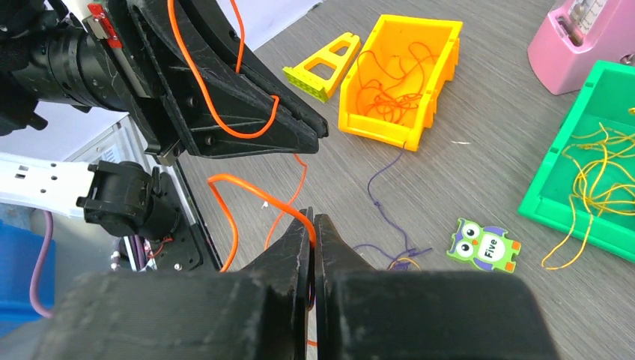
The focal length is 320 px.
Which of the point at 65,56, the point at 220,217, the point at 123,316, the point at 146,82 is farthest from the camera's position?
the point at 220,217

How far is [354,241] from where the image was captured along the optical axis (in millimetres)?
428

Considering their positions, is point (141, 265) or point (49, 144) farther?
point (49, 144)

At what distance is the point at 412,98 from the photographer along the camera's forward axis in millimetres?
486

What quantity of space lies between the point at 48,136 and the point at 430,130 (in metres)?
0.719

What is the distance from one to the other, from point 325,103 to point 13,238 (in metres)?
0.552

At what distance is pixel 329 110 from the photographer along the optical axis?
0.535m

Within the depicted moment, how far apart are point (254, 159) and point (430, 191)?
28.2cm

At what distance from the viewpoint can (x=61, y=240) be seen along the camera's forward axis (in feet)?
1.935

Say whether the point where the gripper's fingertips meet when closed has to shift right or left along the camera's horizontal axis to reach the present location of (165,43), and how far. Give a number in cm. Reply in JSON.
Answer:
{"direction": "left", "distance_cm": 7.2}

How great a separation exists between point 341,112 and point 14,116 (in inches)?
13.55

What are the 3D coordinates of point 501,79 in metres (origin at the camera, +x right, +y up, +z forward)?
(0.263, 0.147, 0.465)

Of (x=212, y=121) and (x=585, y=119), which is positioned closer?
(x=212, y=121)

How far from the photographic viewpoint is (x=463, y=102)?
467mm

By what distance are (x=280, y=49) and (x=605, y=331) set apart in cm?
63.0

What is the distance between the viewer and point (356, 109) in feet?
1.563

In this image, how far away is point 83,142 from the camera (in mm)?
680

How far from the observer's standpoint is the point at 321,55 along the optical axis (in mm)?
574

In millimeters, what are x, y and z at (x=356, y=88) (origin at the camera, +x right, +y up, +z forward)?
(52, 131, 462)

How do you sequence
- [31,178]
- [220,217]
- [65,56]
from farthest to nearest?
[220,217]
[31,178]
[65,56]

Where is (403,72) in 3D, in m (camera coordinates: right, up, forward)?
(0.134, 0.174, 0.517)

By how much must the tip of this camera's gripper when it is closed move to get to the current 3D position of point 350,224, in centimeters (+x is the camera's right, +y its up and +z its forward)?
(4.6, -4.2, 29.0)

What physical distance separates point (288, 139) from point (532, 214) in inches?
11.59

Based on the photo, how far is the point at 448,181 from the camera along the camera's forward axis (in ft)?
1.392

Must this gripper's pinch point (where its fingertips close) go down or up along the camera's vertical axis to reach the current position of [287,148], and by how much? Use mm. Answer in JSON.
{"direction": "up", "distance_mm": 38}

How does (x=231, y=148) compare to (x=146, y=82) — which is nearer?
(x=146, y=82)

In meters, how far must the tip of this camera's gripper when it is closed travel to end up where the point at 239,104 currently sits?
0.084
